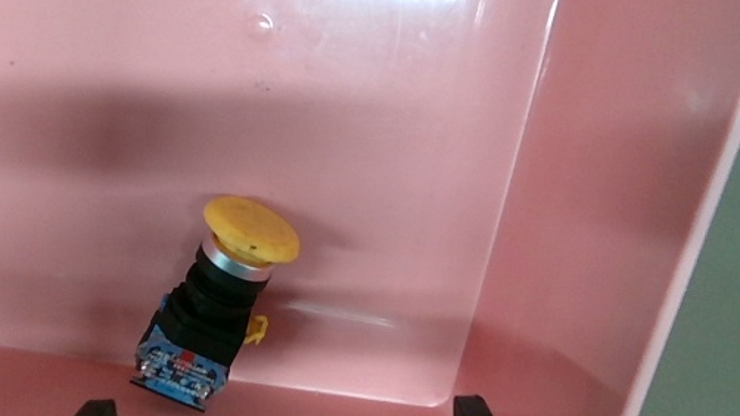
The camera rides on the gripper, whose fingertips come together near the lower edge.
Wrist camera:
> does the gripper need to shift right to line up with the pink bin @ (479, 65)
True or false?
True
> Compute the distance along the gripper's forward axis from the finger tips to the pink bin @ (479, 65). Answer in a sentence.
The forward offset of the pink bin @ (479, 65) from the gripper's fingertips along the gripper's pointing direction is 70 mm.
